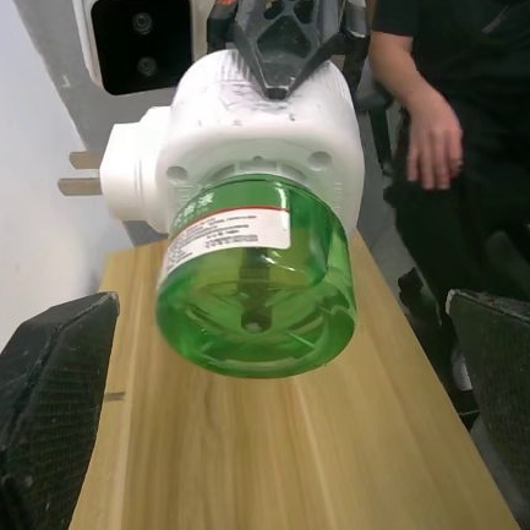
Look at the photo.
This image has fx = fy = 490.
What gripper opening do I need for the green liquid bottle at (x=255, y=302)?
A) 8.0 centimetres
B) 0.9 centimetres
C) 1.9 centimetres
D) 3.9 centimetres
D

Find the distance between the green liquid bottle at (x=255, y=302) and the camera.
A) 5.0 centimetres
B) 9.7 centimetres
B

